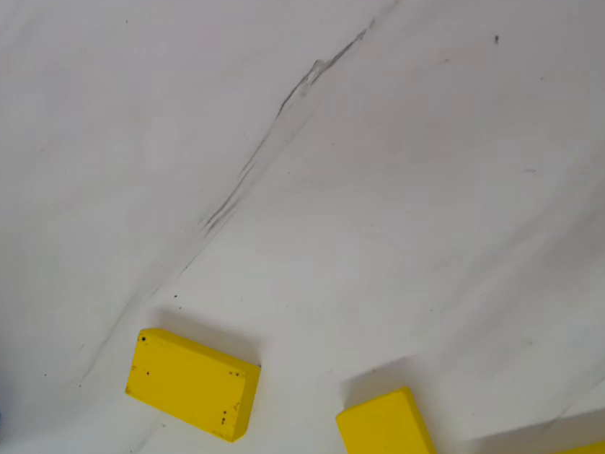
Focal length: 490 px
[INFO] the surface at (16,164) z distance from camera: 29 cm
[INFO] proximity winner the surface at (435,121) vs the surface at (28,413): the surface at (435,121)
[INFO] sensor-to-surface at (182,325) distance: 24 cm
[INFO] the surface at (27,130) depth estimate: 30 cm
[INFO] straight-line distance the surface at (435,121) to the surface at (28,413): 26 cm
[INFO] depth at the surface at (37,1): 31 cm
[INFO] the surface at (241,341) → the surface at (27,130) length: 19 cm
